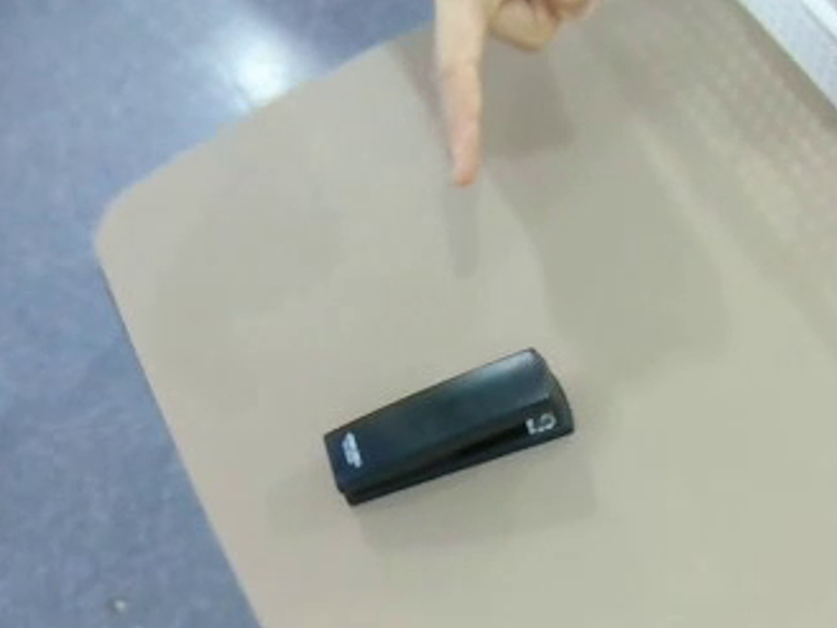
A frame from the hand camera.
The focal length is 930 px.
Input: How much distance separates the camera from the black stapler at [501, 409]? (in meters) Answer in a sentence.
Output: Along the camera's viewing axis, the black stapler at [501, 409] is 0.42 meters out.
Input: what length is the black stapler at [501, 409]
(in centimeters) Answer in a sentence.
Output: The actual length of the black stapler at [501, 409] is close to 11 centimeters.
